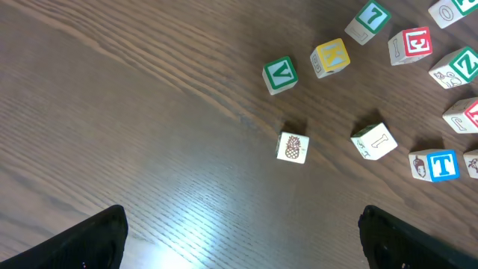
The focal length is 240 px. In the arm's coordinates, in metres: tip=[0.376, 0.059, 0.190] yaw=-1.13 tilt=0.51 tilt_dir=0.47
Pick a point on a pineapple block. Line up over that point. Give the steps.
Pineapple block: pixel (292, 146)
Going straight down, the gripper lands at: (242, 172)
Error right in the picture: about 0.053 m
Error up in the picture: about 0.031 m
Picture right, in the arm's axes = (cos(yaw), sin(yaw)) = (cos(-1.13), sin(-1.13)) = (0.427, -0.904)
Picture up, in the arm's axes = (-sin(yaw), cos(yaw)) = (0.904, 0.427)
Move = error right * picture right + error up * picture up = 0.053 * (0.427, -0.904) + 0.031 * (0.904, 0.427) = (0.051, -0.035) m
Target = tip + move = (0.376, 0.059) + (0.051, -0.035) = (0.427, 0.024) m
Distance to move = sqrt(0.051^2 + (-0.035)^2) = 0.062 m
Lined up before the move (within 0.02 m)? 0.062 >= 0.02, so no
